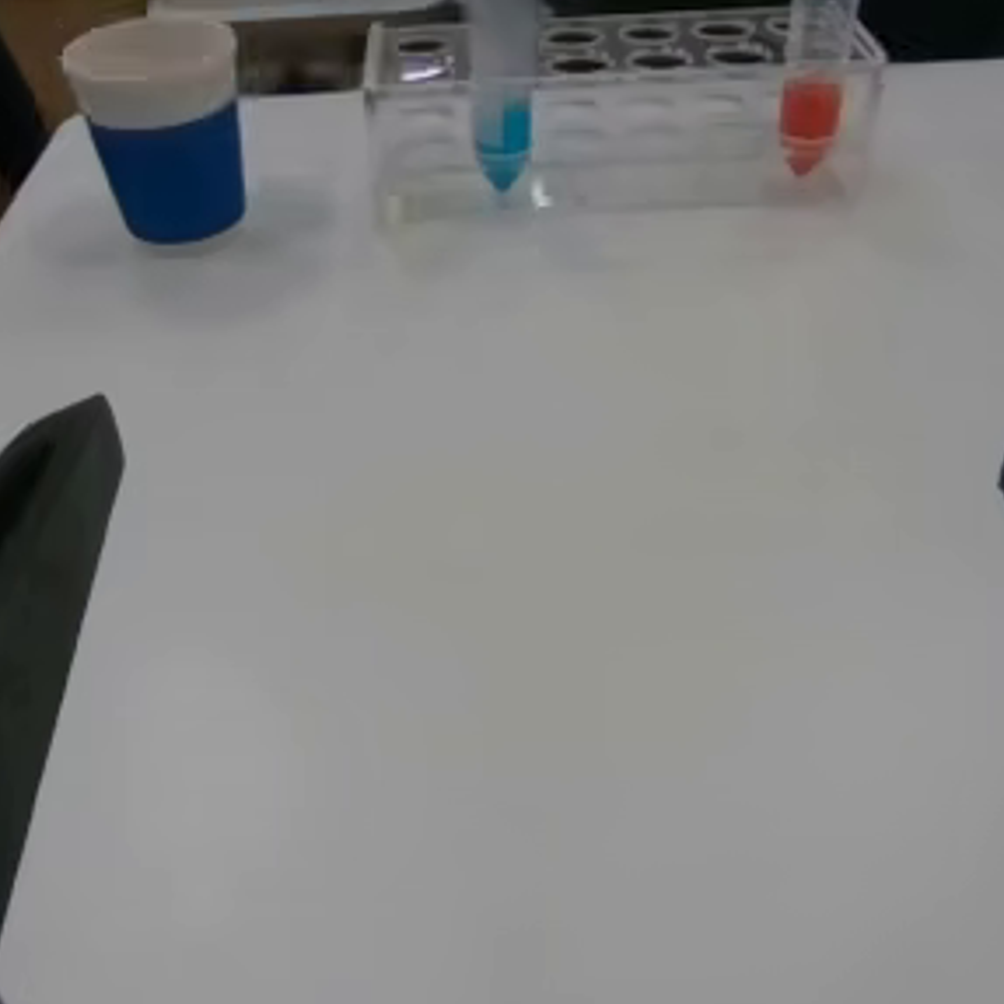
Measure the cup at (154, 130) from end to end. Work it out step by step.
Real size: about 10.5 cm
Edges: (148, 18), (160, 242)
Apparent size = sqrt((160 - 148)^2 + (242 - 18)^2) = 224 px
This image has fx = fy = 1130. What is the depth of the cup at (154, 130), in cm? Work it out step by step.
Depth = focal length * real size / apparent size = 1130 * 10.5 / 224 = 53.0 cm
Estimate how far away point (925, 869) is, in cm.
29.2
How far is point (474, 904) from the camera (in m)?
0.290
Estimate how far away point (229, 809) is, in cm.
31.4
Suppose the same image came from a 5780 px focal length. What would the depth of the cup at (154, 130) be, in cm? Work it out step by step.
Depth = focal length * real size / apparent size = 5780 * 10.5 / 224 = 270.9 cm
